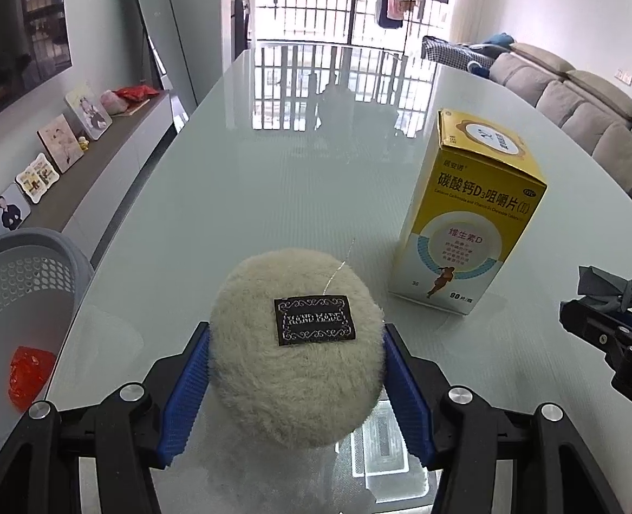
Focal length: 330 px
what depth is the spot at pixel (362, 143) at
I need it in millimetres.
about 399 millimetres

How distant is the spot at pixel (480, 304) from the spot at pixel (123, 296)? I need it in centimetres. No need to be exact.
about 26 centimetres

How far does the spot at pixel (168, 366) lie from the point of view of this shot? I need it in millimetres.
about 86 millimetres

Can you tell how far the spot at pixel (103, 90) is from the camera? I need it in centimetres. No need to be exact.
about 125 centimetres

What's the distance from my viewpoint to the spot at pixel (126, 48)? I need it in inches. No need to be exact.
about 54 inches

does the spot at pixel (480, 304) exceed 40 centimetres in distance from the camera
no

